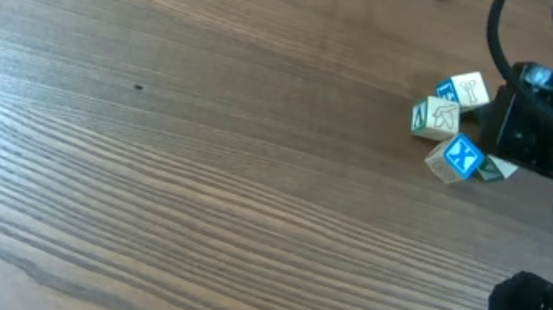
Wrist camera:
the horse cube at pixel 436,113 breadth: 39 millimetres.
